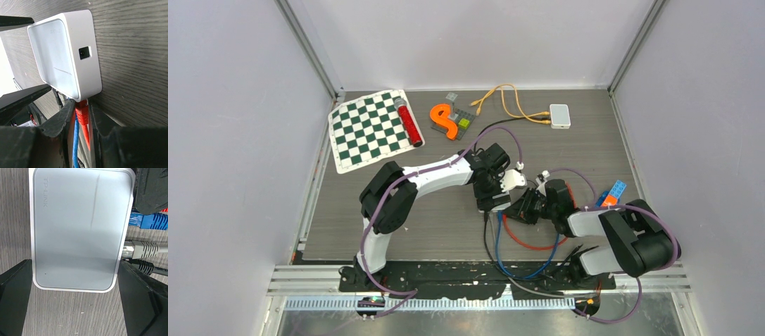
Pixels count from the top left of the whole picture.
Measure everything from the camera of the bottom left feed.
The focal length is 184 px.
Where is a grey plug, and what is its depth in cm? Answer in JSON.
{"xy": [140, 249], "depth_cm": 14.9}
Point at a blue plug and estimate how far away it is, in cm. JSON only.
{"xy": [149, 221], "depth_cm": 13.7}
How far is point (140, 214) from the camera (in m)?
0.135
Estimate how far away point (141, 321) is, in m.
0.087
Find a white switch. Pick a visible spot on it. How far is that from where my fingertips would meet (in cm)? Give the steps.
Where the fingertips would meet: at (73, 263), depth ~ 14.9 cm
White switch: at (80, 227), depth ~ 13.1 cm
Forward = object depth - fingertip depth = 13.1 - 14.9 = -1.8 cm
Right of the fingertips ~ 0.5 cm
Down from the fingertips ~ -2.8 cm
Straight-line distance = sqrt(forward**2 + right**2 + down**2) = sqrt((-1.8)**2 + 0.5**2 + (-2.8)**2) = 3.4 cm
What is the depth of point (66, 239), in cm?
13.5
